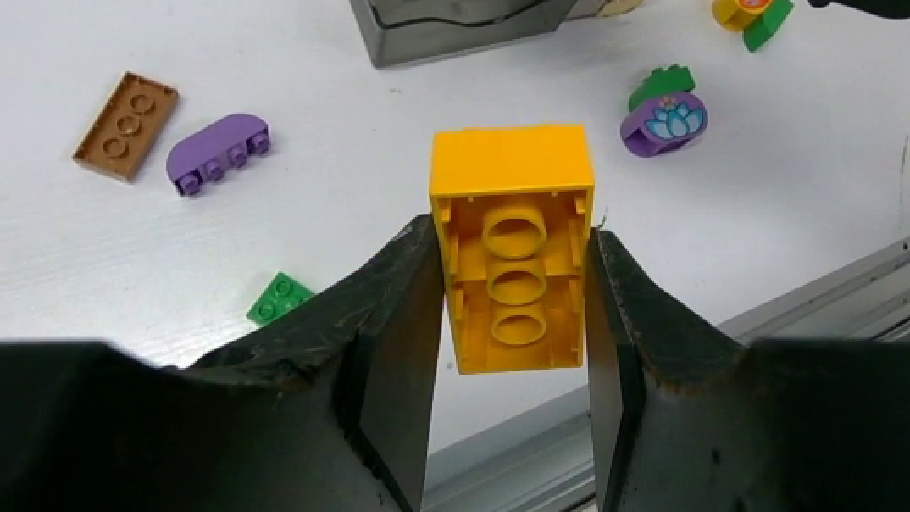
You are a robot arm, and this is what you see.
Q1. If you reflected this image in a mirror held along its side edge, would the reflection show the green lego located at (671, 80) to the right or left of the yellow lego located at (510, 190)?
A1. left

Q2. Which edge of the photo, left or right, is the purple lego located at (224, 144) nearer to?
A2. left

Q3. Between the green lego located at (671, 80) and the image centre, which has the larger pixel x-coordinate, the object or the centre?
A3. the object

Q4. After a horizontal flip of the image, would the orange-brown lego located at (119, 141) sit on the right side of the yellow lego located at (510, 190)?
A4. yes

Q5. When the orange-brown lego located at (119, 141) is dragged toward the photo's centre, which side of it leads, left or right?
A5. right

